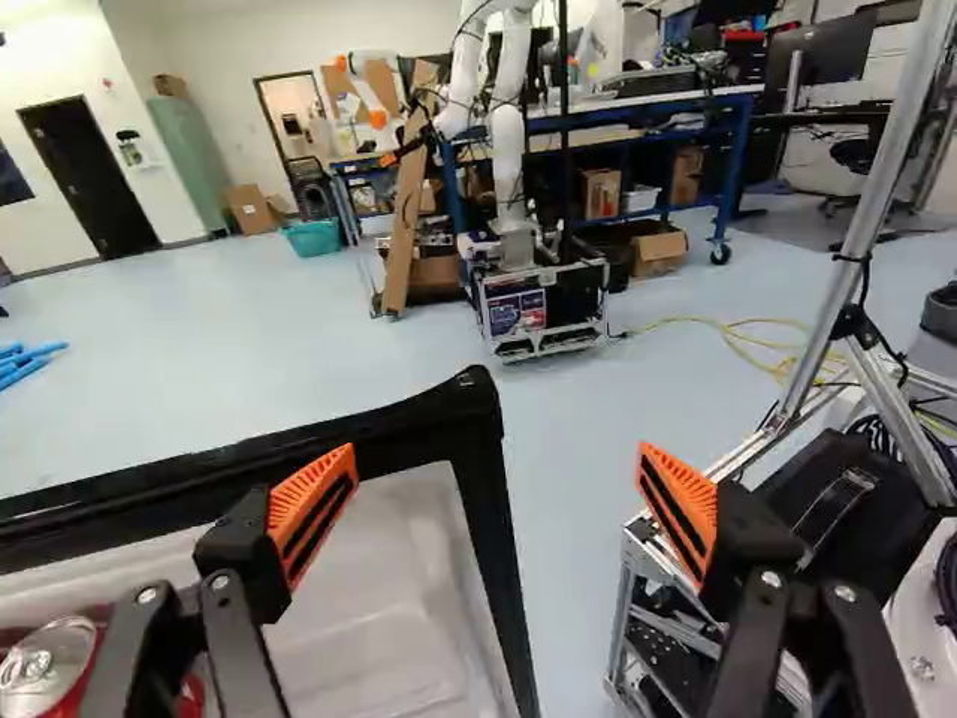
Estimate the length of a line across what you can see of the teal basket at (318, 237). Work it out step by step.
True size ≈ 50.5 cm
Endpoints: (289, 242), (338, 235)
Size in pixels = √((338 − 289)² + (242 − 235)²) = 49 px
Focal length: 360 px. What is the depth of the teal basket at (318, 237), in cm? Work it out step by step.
Distance = focal length × true size / size in pixels = 360 × 50.5 / 49 = 371.0 cm
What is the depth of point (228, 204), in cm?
540.4
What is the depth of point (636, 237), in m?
2.309
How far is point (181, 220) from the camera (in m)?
5.072
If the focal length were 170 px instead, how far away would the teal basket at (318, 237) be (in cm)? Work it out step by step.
Distance = focal length × true size / size in pixels = 170 × 50.5 / 49 = 175.2 cm
